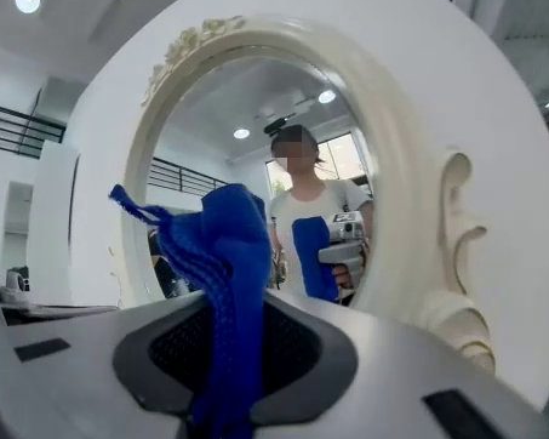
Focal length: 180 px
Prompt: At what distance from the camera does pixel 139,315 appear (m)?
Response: About 0.059 metres from the camera.

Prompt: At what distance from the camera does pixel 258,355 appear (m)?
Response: About 0.079 metres from the camera.

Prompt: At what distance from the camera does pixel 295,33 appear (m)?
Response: About 0.167 metres from the camera.

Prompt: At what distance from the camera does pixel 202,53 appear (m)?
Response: About 0.253 metres from the camera.

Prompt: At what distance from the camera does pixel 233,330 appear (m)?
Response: About 0.078 metres from the camera.

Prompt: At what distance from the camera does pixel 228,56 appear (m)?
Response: About 0.246 metres from the camera.

